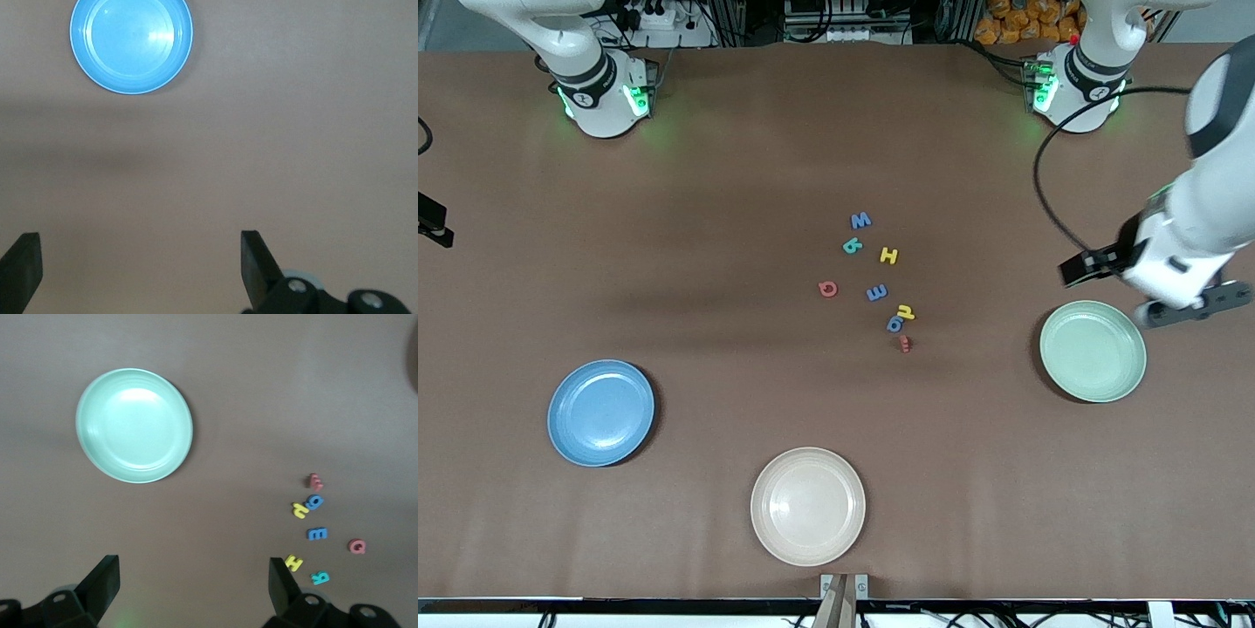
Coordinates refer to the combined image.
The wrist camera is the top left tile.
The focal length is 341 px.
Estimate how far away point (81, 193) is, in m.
0.610
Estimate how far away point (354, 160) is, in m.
0.581
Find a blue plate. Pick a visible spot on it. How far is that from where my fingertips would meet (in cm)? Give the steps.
Where the fingertips would meet: pixel (141, 235), depth ≈ 16.4 cm
Blue plate: pixel (131, 31), depth ≈ 56.2 cm
Ahead = object depth − fingertip depth = 56.2 − 16.4 = 39.8 cm
Right of the fingertips ≈ -4.4 cm
Down from the fingertips ≈ -19.3 cm
Total distance = √(ahead² + right² + down²) = √(39.8² + (-4.4)² + (-19.3)²) = 44.5 cm
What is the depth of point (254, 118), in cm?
57.9
